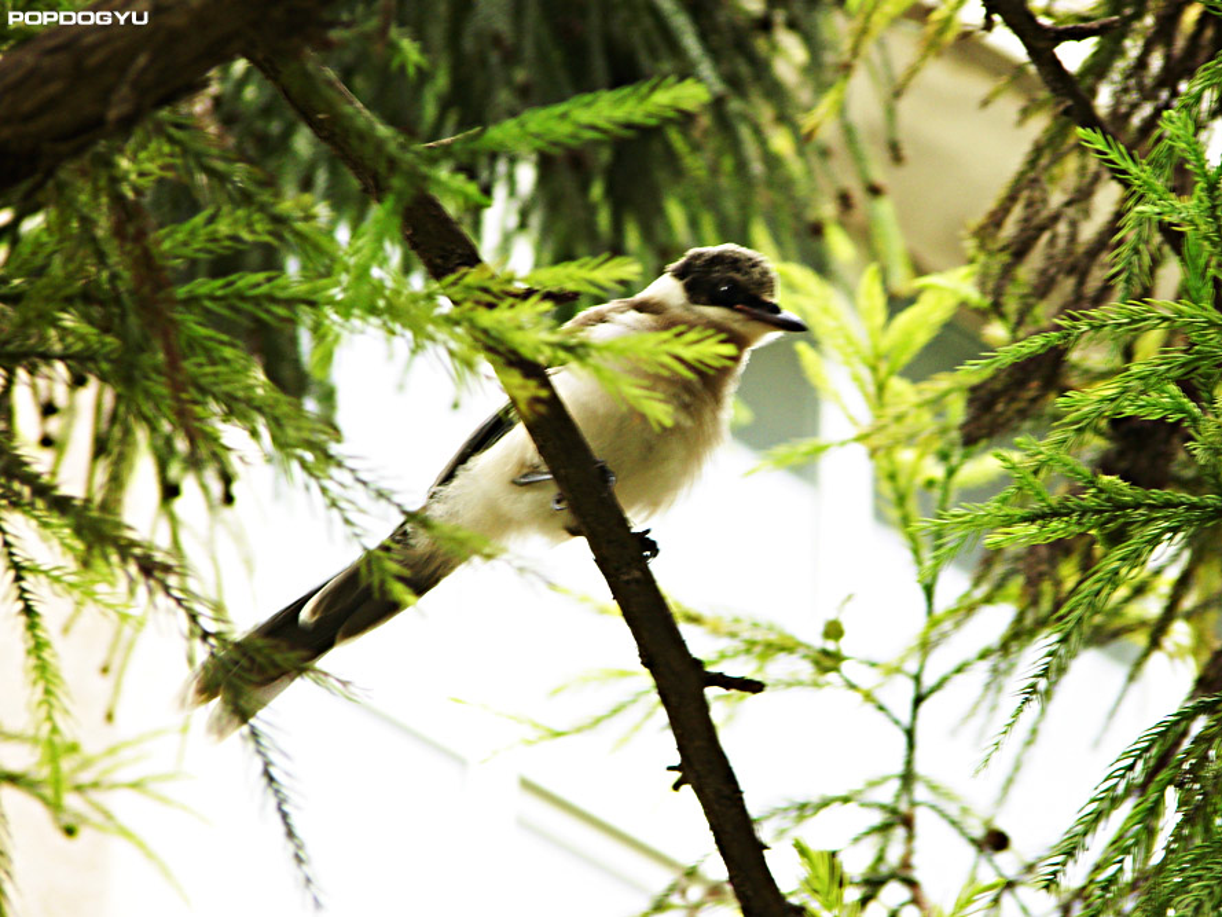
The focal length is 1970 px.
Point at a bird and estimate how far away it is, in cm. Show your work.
Location: (520, 474)
Endpoints: (210, 718), (775, 289)
Span in the image = √((775 - 210)² + (718 - 289)²) = 709 px
Real span ≈ 30.0 cm
Depth = focal length × real span / span in the image = 1970 × 30.0 / 709 = 83.4 cm
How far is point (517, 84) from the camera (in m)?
0.915
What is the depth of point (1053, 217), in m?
0.760
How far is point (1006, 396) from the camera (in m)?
0.779
